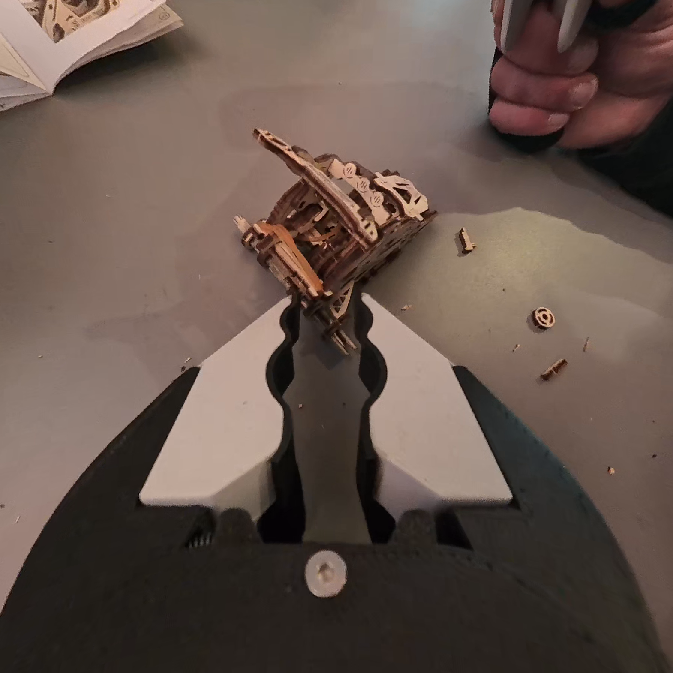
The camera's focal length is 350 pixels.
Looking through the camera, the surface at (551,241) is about 23.4 cm away.
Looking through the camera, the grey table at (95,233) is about 16.6 cm away.
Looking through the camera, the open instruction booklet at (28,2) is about 18.9 cm away.
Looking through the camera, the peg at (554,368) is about 19.4 cm away.
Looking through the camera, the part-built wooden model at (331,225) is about 15.1 cm away.
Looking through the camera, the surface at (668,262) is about 25.3 cm away.
